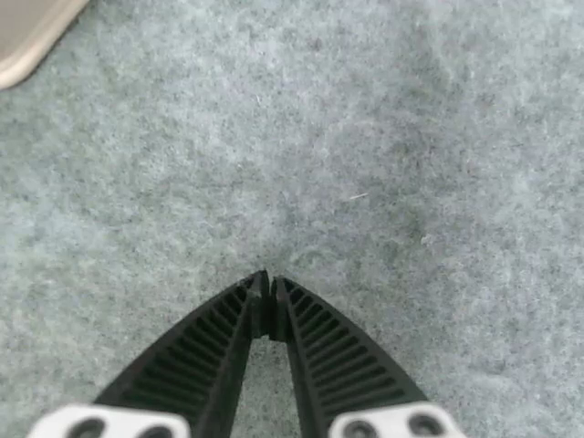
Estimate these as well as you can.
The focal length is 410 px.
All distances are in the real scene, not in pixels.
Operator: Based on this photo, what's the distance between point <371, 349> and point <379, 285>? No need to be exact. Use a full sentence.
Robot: From point <371, 349> to point <379, 285> it is 6 centimetres.
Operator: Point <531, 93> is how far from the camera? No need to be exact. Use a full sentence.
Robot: Point <531, 93> lies at roughly 17 centimetres from the camera.
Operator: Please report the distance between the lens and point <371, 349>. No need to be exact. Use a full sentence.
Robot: The camera sees point <371, 349> at a depth of 9 centimetres.
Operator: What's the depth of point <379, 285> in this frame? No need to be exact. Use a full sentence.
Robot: Measured from the camera, point <379, 285> is 15 centimetres away.
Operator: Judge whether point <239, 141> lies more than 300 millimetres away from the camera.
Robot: No.
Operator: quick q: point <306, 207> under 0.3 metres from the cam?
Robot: Yes.
